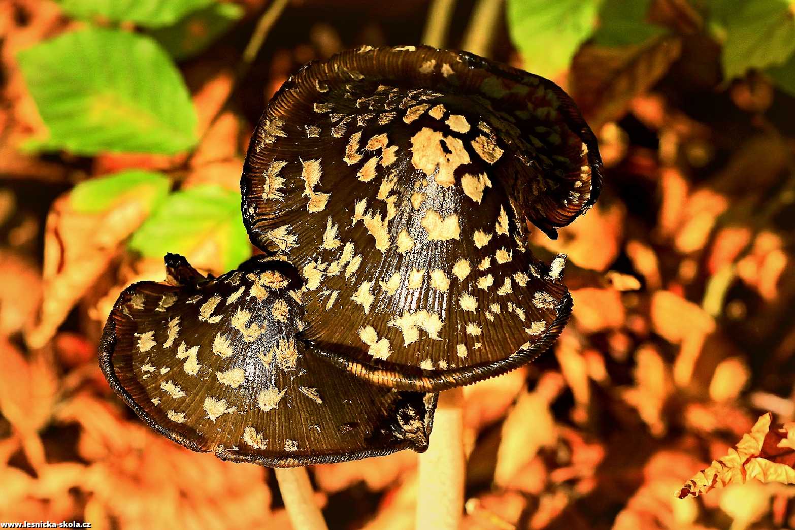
The span of the mushroom seen at (420,208) from edge to edge is 7.0 centimeters.
The width across the green beech leaf seen at (109,93) works out to 3.3 centimeters.
Of the two, the dry brown leaf seen at (79,257) and the mushroom seen at (420,208), the farther is the dry brown leaf.
Relative to the camera, the green beech leaf seen at (109,93) sits at a depth of 27.7 centimeters.
The Euclidean distance from the green beech leaf seen at (109,93) to the dry brown leaf seen at (79,257) measures 4.6 centimeters.
